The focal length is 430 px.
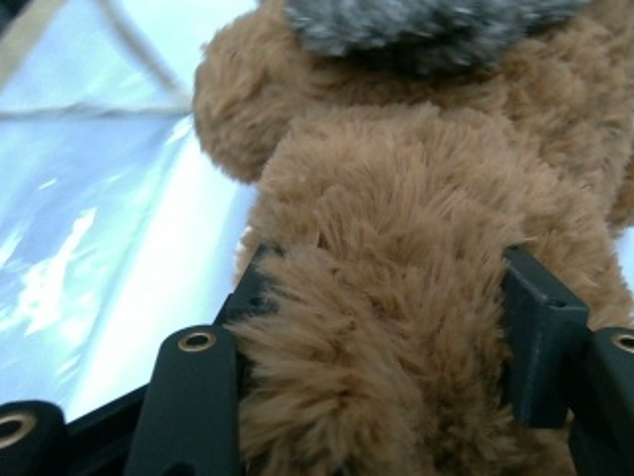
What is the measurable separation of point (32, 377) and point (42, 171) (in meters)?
0.149

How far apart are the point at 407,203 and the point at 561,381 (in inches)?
1.73

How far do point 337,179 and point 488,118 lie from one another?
0.045 meters

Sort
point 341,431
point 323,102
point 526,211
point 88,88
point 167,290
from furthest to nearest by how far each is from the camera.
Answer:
1. point 88,88
2. point 167,290
3. point 323,102
4. point 526,211
5. point 341,431

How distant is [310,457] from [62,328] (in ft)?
0.758

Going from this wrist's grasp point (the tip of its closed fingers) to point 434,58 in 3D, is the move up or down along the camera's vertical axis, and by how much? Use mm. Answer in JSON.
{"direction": "up", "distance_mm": 54}

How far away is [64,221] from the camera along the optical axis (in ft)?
0.948

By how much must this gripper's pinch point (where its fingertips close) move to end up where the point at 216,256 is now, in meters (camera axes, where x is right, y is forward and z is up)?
(-0.074, 0.135, -0.003)

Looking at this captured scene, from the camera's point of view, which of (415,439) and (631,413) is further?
(415,439)

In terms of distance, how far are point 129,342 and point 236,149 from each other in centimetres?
13.0

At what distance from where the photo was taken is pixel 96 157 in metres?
0.309

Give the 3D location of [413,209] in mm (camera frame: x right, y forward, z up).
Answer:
(20, 90, 6)

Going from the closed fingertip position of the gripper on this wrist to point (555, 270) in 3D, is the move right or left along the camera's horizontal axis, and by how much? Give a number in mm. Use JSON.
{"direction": "right", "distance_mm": 36}

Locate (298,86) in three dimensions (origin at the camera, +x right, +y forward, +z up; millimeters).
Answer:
(-6, 143, 50)

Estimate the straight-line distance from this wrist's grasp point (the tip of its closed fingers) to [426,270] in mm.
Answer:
27

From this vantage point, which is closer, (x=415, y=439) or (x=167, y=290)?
(x=415, y=439)

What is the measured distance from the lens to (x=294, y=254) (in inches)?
3.48

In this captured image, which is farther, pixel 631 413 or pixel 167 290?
pixel 167 290

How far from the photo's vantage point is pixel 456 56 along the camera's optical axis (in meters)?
0.121

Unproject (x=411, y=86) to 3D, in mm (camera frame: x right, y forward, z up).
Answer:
(28, 125, 45)

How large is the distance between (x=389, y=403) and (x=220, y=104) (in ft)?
0.429

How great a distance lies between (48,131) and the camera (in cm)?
33.5

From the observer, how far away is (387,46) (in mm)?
112

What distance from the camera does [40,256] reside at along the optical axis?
11.01 inches

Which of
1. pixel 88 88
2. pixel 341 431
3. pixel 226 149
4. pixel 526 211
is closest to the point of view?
pixel 341 431

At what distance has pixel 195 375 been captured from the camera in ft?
0.205

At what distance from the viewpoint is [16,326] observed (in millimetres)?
260
